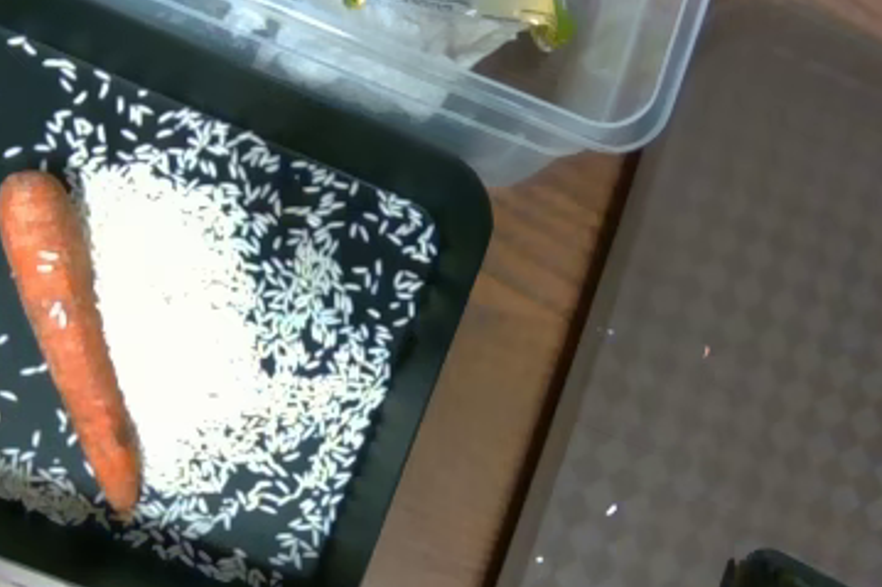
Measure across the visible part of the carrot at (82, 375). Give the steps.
Physical size ≈ 12.9 cm
Edges: (25, 173), (123, 515)
Size in pixels = √((123 - 25)² + (515 - 173)²) = 356 px
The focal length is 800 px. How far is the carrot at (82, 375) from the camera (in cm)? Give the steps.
Depth = focal length × physical size / size in pixels = 800 × 12.9 / 356 = 29.0 cm
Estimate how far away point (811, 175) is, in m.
0.357
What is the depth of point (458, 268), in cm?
31.9
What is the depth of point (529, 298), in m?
0.335
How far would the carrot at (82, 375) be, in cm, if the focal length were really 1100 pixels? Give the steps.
Depth = focal length × physical size / size in pixels = 1100 × 12.9 / 356 = 39.9 cm
